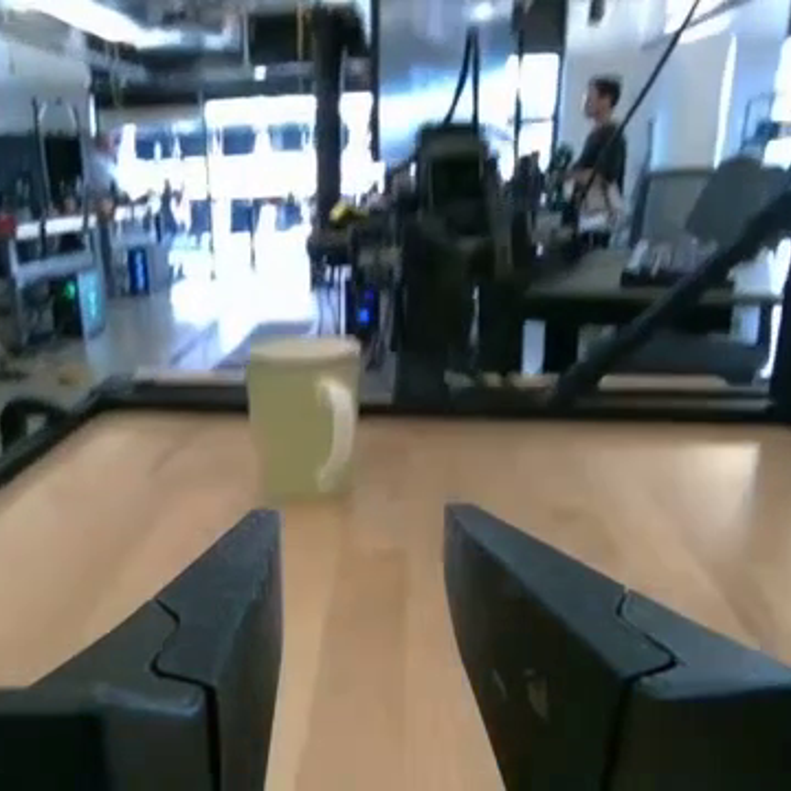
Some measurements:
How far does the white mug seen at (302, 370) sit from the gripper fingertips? Roughly 0.427 meters.
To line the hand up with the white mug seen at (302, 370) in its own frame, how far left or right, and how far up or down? Left by 0.004 meters, then down by 0.103 meters.
